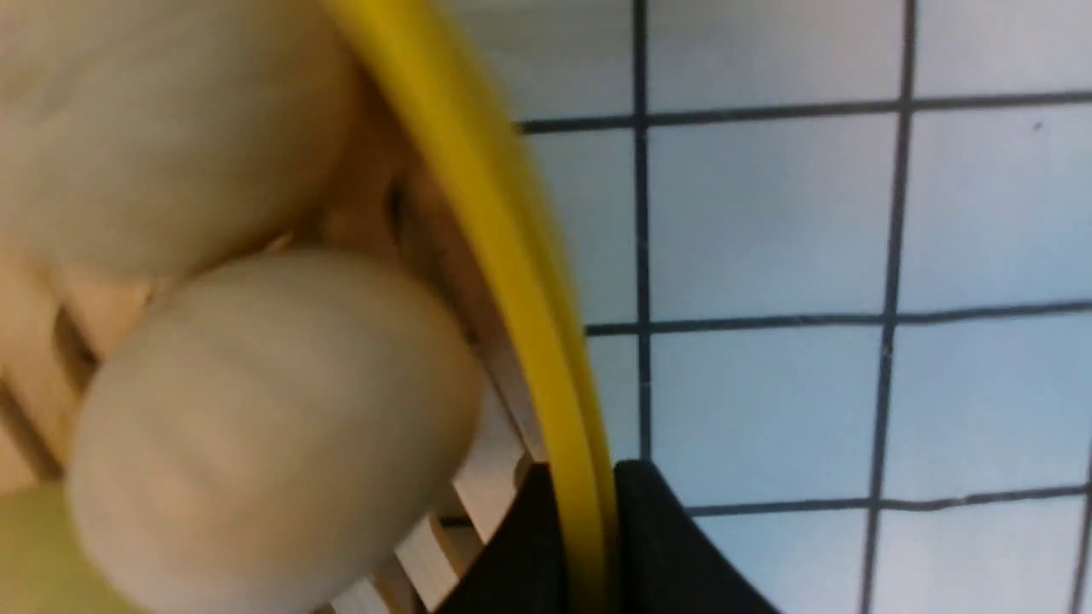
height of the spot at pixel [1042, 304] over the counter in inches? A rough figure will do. Approximately 0 inches
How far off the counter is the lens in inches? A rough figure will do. Approximately 6 inches
